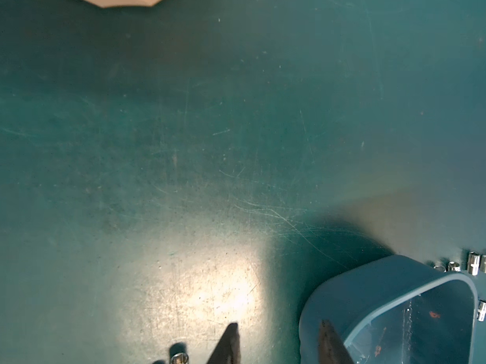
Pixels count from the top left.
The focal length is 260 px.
Would lining up on the outer socket at (x=473, y=258) mean heading right? Answer yes or no. Yes
What is the remaining forward travel for the fingers to reach the outer socket at (x=473, y=258)? Answer in a sentence. Looking down the gripper's axis, the fingertips are behind the outer socket at (x=473, y=258) by 18.4 cm.
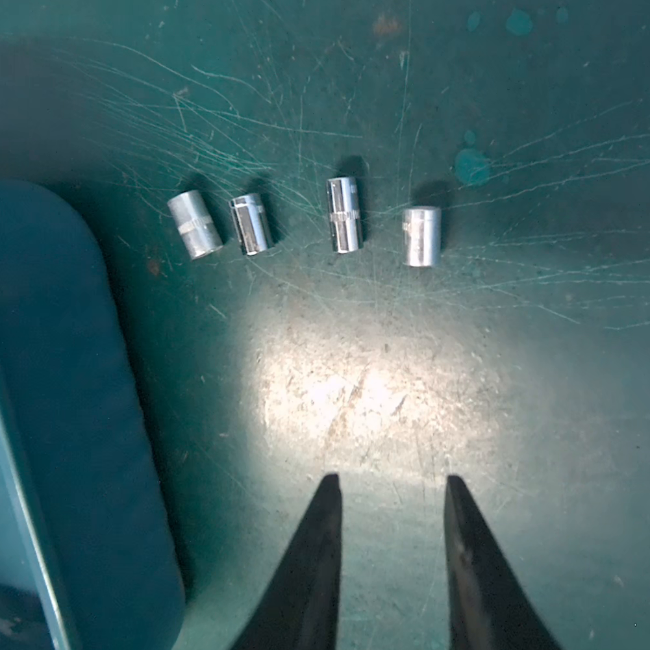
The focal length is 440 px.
Would lining up on the small shiny chrome cylindrical socket at (x=194, y=221) mean heading right? Answer yes or no. No
What is the remaining forward travel for the fingers to reach the small shiny chrome cylindrical socket at (x=194, y=221)? Answer in a sentence. Looking down the gripper's axis, the fingertips are behind the small shiny chrome cylindrical socket at (x=194, y=221) by 9.6 cm.
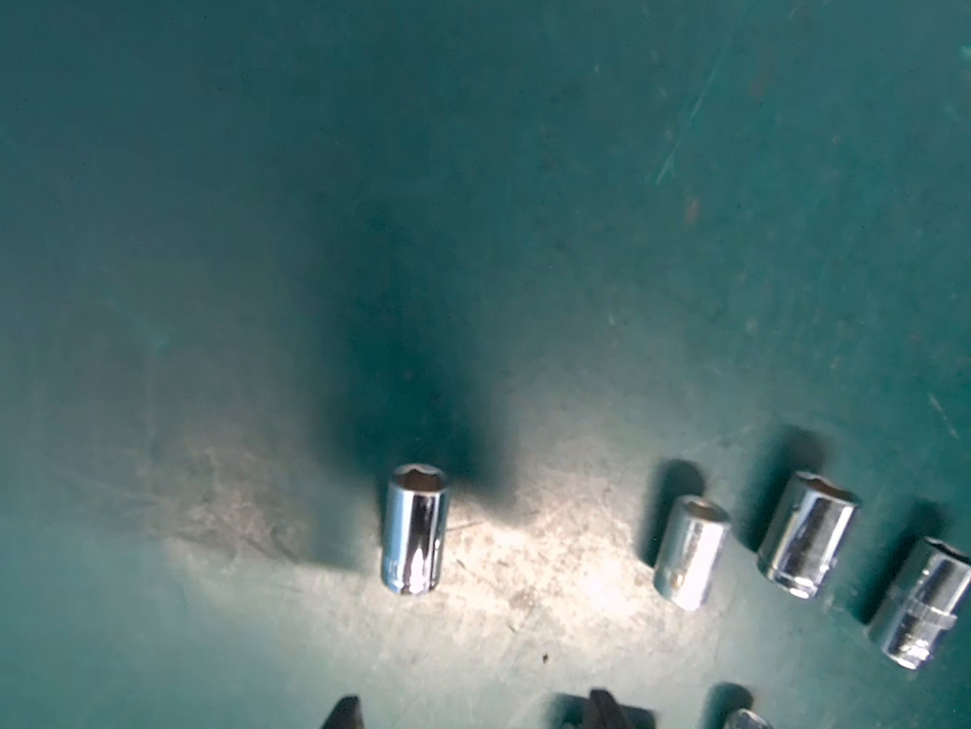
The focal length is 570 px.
Would lining up on the shiny socket at (x=913, y=621) mean heading right? Answer yes or no. Yes
What is the remaining forward travel for the fingers to reach the shiny socket at (x=913, y=621)? Answer in a sentence. Looking down the gripper's axis, the fingertips are behind the shiny socket at (x=913, y=621) by 2.4 cm.
